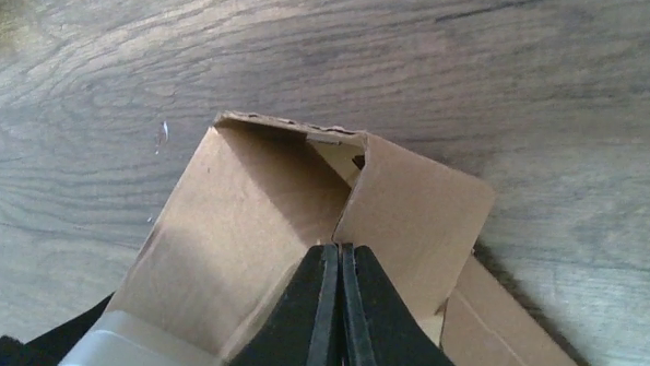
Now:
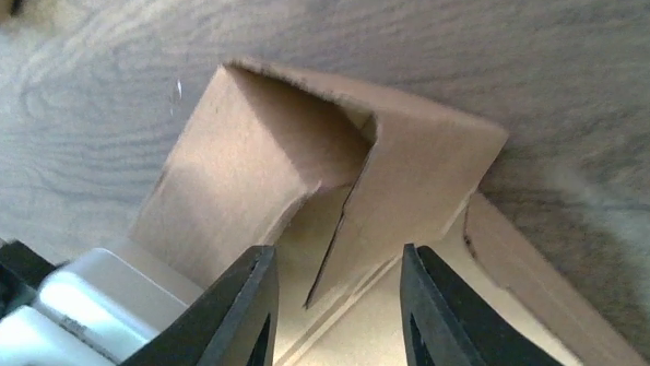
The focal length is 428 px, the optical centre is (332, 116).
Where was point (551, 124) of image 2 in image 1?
[546, 188]
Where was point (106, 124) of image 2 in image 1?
[81, 160]
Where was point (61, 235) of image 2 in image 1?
[28, 274]
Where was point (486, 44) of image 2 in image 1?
[485, 110]
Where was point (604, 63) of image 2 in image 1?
[594, 137]
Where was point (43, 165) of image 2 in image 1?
[4, 199]
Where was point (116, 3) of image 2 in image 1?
[90, 36]
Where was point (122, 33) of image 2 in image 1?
[98, 67]
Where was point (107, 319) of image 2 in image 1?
out of view
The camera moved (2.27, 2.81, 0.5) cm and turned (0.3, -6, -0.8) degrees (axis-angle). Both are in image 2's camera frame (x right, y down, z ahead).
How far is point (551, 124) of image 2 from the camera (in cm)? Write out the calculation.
In image 1: (546, 188)
Lens distortion: small
With the camera's turn undone = (546, 188) rotated by (-0.3, 6, 0.8) degrees = (604, 198)
Shift in y = 198 − 124 = 74 px
Pixels from centre = 198 − 116 = 82 px
Depth = (focal length × move down − pixels from centre × move ahead) ÷ shift = (428 × 2.81 − 82 × 0.5) ÷ 74 = (1202.68 − 41) ÷ 74 = 1161.68 ÷ 74 = 15.7 cm
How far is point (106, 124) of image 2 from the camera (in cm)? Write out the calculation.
In image 1: (81, 160)
Lens distortion: small
With the camera's turn undone = (81, 160) rotated by (-0.3, 6, 0.8) degrees = (137, 157)
Shift in y = 157 − 124 = 33 px
Pixels from centre = 157 − 116 = 41 px
Depth = (focal length × move down − pixels from centre × move ahead) ÷ shift = (428 × 2.81 − 41 × 0.5) ÷ 33 = (1202.68 − 20.5) ÷ 33 = 1182.18 ÷ 33 = 35.8 cm
